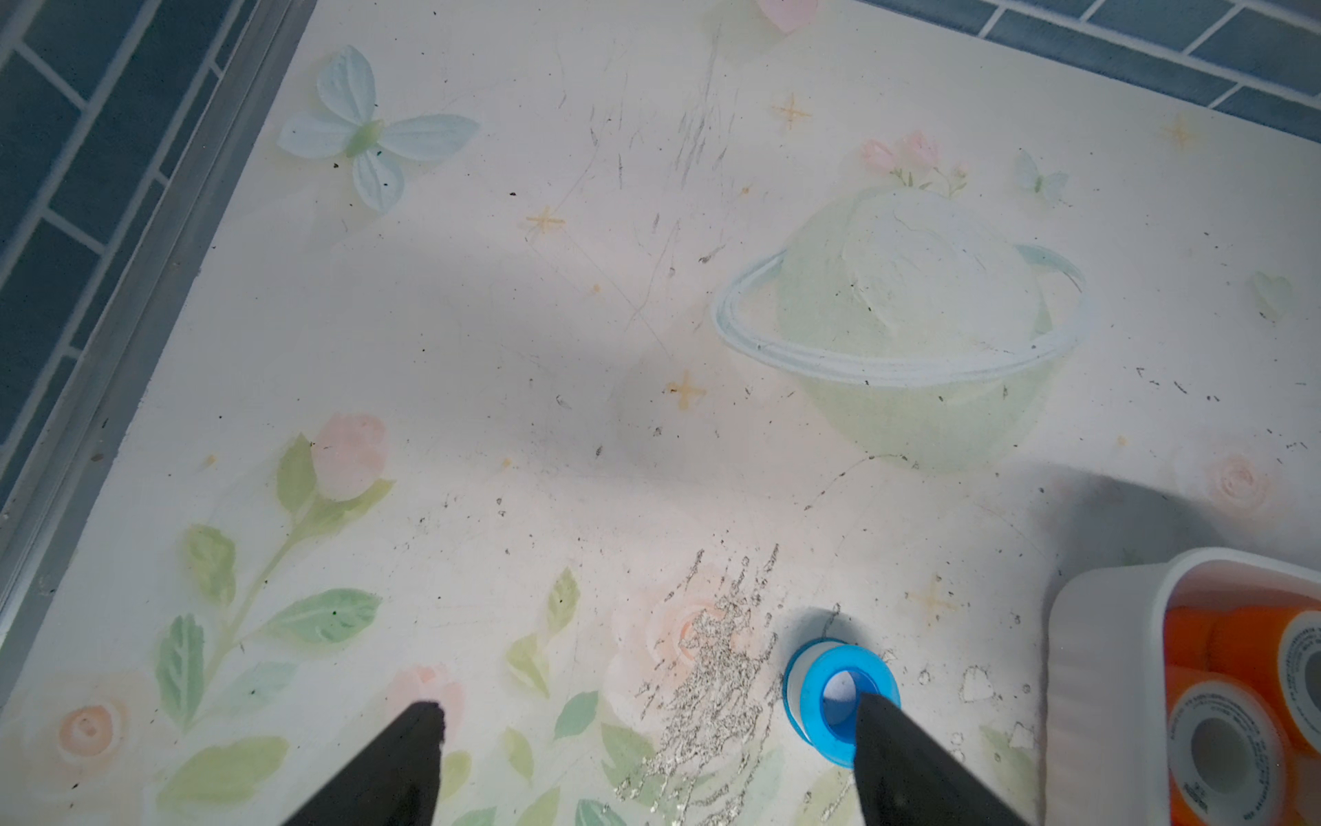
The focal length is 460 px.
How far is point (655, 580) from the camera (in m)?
0.258
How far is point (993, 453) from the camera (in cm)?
29.7
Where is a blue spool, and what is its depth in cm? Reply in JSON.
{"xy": [832, 663], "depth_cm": 24.0}
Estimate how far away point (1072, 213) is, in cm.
35.0
